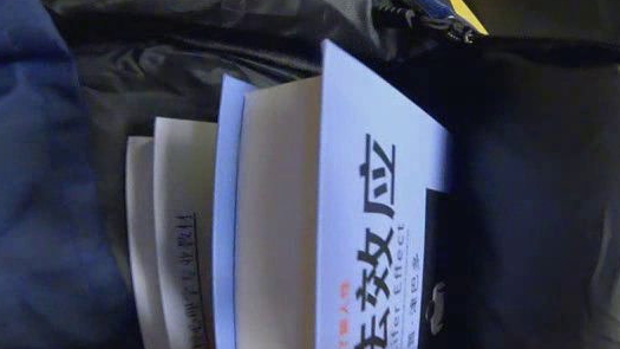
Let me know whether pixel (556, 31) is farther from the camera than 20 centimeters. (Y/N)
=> Y.
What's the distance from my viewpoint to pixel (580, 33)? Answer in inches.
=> 14.6
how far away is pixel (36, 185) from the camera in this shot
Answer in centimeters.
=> 12.5
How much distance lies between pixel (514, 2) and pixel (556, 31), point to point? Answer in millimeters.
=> 73
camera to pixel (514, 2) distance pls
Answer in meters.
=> 0.409
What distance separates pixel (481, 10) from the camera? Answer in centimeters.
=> 45.7
